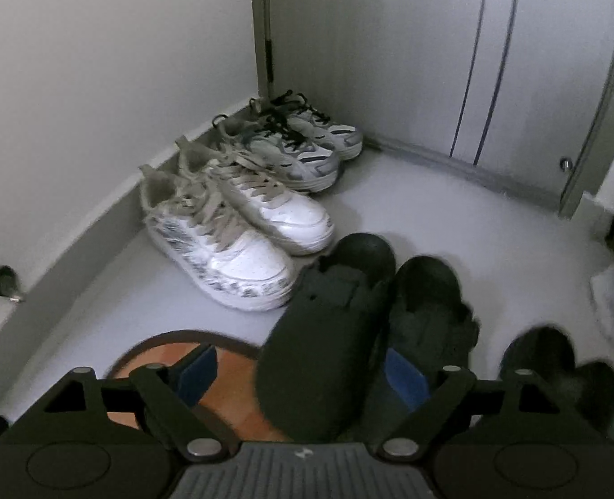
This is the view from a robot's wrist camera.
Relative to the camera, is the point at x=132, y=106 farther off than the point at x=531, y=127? No.
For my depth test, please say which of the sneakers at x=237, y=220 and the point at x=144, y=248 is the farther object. the point at x=144, y=248
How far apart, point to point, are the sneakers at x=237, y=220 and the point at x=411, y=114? Looks like 42.1 cm.
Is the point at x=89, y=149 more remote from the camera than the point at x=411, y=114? No.
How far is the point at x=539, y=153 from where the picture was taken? About 51.8 cm.
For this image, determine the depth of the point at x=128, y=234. I'd say 47.9 cm.
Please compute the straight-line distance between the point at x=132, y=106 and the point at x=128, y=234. About 20.2 cm.
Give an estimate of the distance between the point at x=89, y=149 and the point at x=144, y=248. Straight line: 19.2 cm.
